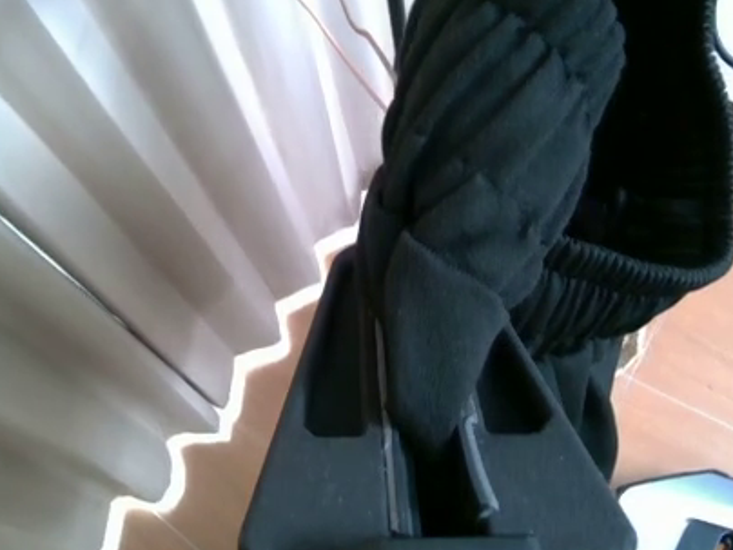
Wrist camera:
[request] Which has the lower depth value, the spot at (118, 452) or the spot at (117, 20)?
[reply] The spot at (117, 20).
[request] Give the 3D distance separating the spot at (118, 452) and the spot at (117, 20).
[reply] 824 millimeters.
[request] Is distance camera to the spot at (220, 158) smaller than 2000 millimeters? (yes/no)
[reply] Yes.
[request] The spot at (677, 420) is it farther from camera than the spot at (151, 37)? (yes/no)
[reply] Yes.
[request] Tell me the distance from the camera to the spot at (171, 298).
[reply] 1104 millimeters.
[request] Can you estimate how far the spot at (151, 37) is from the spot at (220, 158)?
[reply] 251 millimeters.
